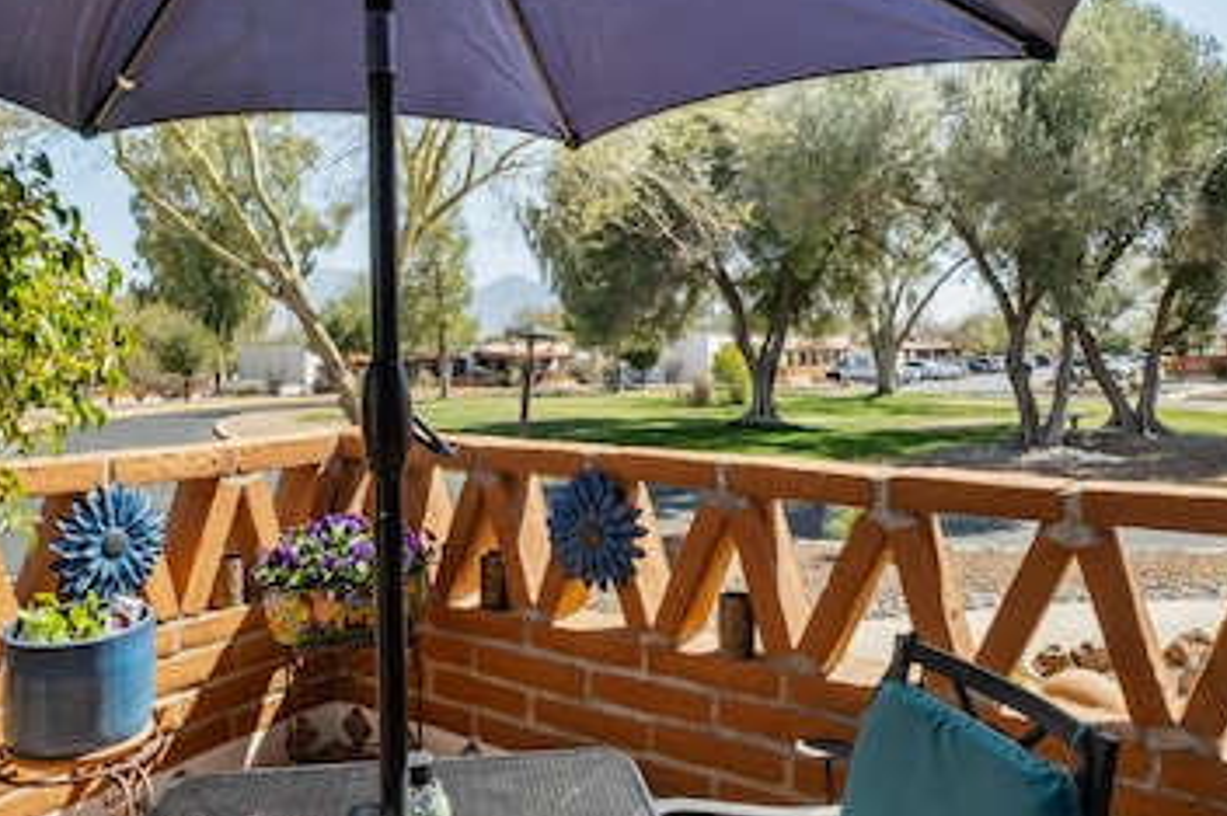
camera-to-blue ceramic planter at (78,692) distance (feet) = 7
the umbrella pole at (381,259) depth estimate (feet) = 5
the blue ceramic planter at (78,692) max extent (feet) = 1
